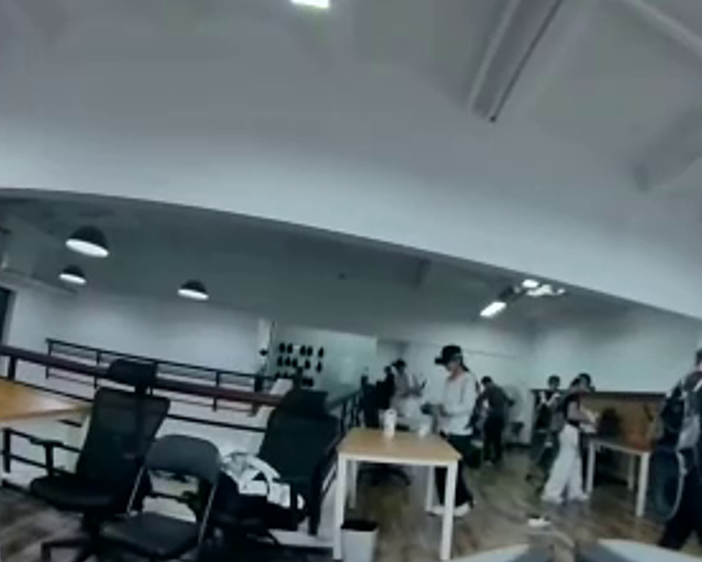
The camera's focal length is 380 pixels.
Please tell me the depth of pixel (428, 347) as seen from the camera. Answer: 454.4 centimetres.
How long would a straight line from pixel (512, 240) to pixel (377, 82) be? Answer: 158.9 centimetres.
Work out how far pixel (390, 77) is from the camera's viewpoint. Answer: 299.5 centimetres.
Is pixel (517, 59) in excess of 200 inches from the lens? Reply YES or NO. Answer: NO.
